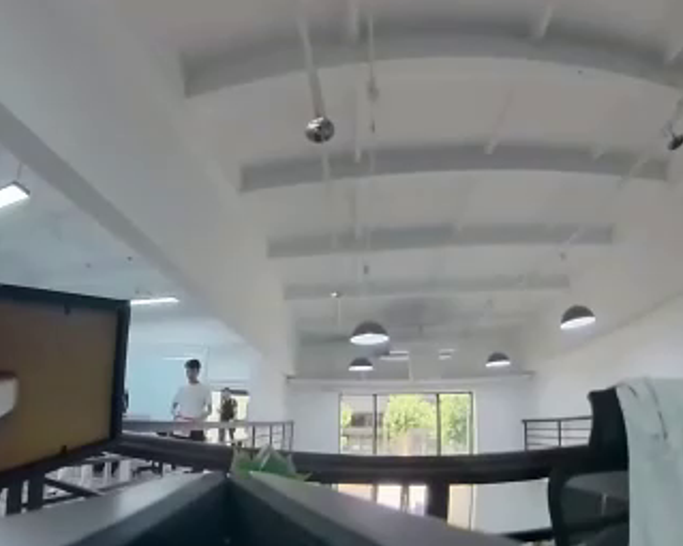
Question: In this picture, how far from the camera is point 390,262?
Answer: 5.07 m

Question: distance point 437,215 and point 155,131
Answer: 3.53 m

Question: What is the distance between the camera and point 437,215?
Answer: 4.42 m

